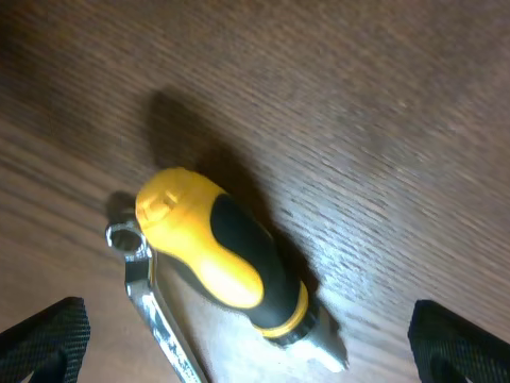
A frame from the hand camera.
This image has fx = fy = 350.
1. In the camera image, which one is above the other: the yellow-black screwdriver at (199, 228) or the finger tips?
The yellow-black screwdriver at (199, 228).
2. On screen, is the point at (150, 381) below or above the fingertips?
Below.
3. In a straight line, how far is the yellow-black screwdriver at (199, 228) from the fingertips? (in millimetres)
28 millimetres.
